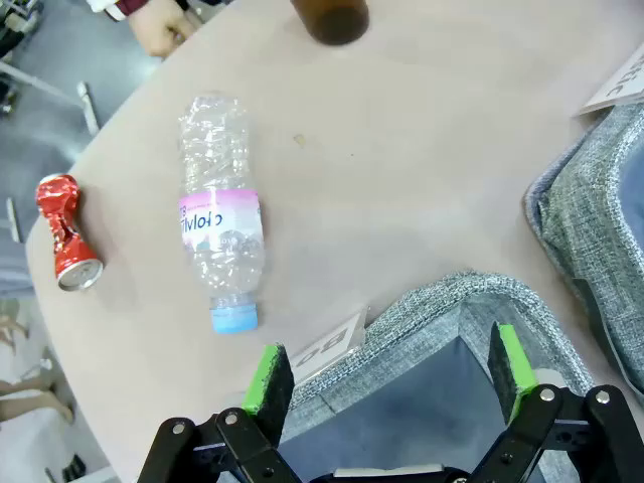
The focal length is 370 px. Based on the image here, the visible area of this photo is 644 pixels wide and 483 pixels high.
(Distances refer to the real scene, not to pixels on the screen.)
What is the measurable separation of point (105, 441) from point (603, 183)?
0.458 meters

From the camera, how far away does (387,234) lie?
243 millimetres

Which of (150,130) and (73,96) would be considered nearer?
(150,130)

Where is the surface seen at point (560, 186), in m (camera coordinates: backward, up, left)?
(-0.177, 0.035, -0.138)

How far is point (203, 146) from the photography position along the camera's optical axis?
0.835 feet

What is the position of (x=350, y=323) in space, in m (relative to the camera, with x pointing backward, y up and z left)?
(-0.224, -0.048, -0.018)

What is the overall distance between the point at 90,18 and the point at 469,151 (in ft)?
8.168

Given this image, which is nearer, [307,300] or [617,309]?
[617,309]

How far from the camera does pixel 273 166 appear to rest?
26.8 centimetres

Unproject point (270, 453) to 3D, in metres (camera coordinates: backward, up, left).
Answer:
(-0.079, -0.050, 0.013)

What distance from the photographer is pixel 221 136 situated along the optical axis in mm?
258

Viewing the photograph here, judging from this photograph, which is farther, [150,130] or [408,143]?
[150,130]

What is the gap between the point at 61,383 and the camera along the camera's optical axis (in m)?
1.382

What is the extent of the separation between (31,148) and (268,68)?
2.181m

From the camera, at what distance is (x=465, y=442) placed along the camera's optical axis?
198mm

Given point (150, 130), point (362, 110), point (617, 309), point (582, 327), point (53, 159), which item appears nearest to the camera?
point (617, 309)

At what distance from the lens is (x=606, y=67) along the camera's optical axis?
20.7 centimetres

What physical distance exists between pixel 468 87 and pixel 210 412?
0.320 meters

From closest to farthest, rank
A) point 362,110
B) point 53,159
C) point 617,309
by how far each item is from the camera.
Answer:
1. point 617,309
2. point 362,110
3. point 53,159

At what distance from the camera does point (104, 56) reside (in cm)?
151.2

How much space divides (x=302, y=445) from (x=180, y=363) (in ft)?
0.400

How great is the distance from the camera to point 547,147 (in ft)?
0.718

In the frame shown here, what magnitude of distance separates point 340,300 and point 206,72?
0.762ft
